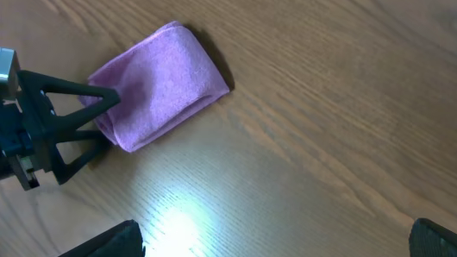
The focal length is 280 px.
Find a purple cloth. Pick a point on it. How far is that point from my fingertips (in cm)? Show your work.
Where the fingertips would meet: pixel (270, 241), depth ≈ 9.5 cm
Purple cloth: pixel (164, 76), depth ≈ 31.7 cm
Ahead = object depth - fingertip depth = 31.7 - 9.5 = 22.2 cm
Right of the fingertips ≈ -12.2 cm
Down from the fingertips ≈ -10.5 cm
Straight-line distance = √(ahead² + right² + down²) = √(22.2² + (-12.2)² + (-10.5)²) = 27.4 cm
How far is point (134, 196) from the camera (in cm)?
34.8
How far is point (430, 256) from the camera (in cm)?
8.3
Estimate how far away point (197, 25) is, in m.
0.371
